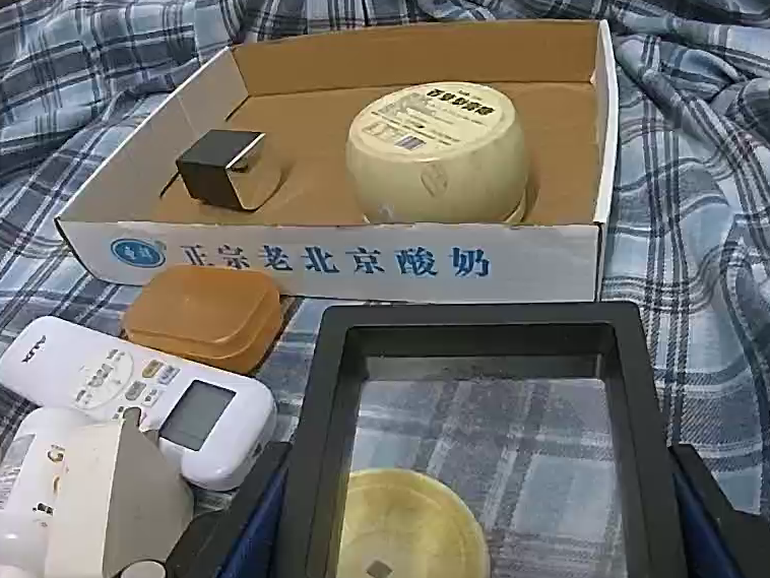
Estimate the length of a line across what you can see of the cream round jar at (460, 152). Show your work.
Physical size: about 7.0 cm
Opposite edges: (345, 152), (529, 152)
Apparent size = 529 - 345 = 184 px
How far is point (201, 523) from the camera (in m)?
0.086
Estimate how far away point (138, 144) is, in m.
0.293
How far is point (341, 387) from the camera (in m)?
0.121
